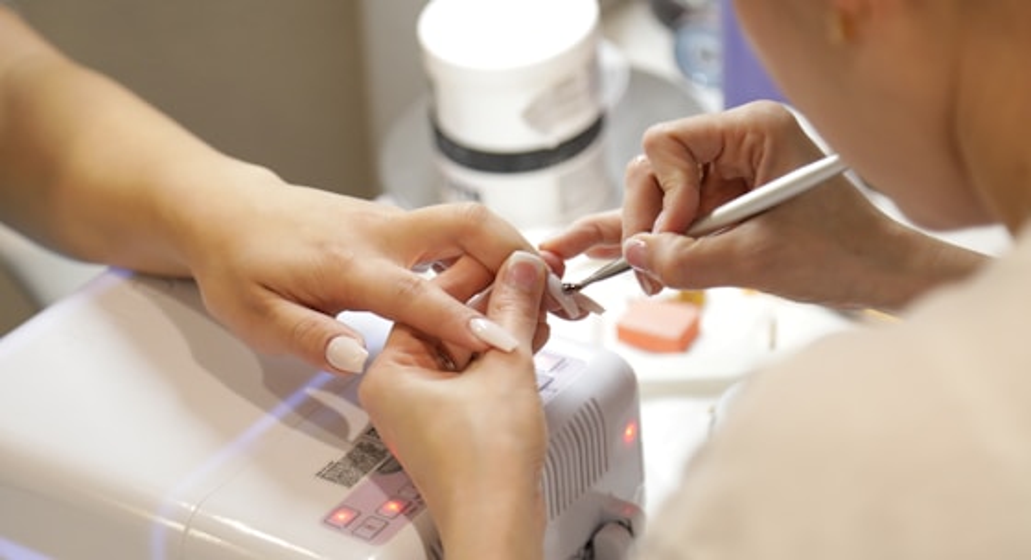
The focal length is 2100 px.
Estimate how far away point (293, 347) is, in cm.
77.8
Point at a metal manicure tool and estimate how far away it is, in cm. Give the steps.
Location: (739, 210)
Opposite edges: (562, 288), (842, 163)
Span in the image = sqrt((842 - 562)**2 + (288 - 163)**2) = 307 px
Actual span ~ 11.8 cm
Depth = focal length * actual span / span in the image = 2100 * 11.8 / 307 = 80.7 cm
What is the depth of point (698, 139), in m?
0.837
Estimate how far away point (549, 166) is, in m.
1.028
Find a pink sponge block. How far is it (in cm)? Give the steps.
Location: (660, 325)
Opposite edges: (617, 326), (698, 323)
Span in the image = sqrt((698 - 617)**2 + (326 - 323)**2) = 81 px
Actual span ~ 3.6 cm
Depth = focal length * actual span / span in the image = 2100 * 3.6 / 81 = 93.3 cm
